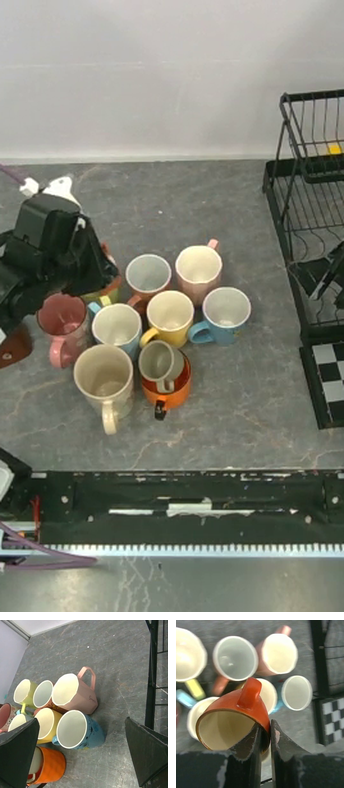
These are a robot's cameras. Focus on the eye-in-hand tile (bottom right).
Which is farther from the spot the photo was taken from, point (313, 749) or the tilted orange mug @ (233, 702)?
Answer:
point (313, 749)
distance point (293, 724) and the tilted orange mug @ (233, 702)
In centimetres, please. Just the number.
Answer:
37.9
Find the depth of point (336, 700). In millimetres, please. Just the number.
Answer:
497
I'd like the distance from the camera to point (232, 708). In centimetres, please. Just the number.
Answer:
11.5
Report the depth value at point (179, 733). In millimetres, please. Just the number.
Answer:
346
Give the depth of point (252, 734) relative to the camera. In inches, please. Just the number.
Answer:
4.1
